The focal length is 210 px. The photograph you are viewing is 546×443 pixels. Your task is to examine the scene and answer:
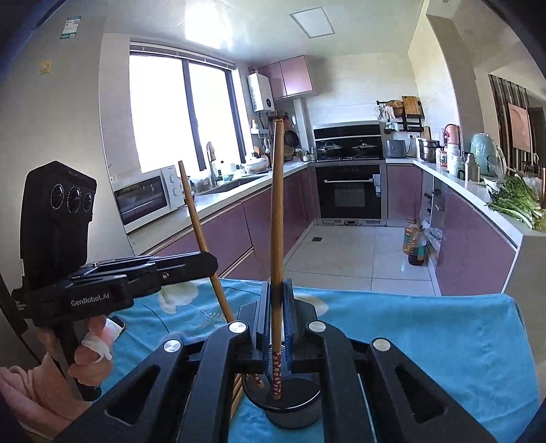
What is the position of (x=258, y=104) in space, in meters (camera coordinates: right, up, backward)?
(-0.202, 1.620, -2.214)

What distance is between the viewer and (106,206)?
46.9cm

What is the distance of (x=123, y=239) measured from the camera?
53.0 cm

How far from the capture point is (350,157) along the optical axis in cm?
224.3

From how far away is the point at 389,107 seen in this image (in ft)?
6.531

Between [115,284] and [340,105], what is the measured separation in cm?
301.6

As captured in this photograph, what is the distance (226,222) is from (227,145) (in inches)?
56.86

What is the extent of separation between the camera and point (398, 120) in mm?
2034

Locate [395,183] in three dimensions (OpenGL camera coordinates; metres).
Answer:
(1.327, 0.573, -1.987)

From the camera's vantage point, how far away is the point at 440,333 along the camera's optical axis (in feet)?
0.768

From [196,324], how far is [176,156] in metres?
1.604

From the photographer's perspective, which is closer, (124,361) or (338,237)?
(124,361)

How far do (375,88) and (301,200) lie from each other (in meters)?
1.876

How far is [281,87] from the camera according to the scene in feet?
7.454

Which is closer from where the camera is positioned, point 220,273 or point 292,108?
point 220,273

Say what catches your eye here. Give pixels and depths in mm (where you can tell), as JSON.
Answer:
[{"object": "oven", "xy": [351, 194], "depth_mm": 2285}, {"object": "blue flowered cloth", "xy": [443, 344]}, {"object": "phone", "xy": [114, 325]}]

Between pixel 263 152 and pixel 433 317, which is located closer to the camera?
pixel 433 317

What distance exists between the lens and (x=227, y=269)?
115.3cm
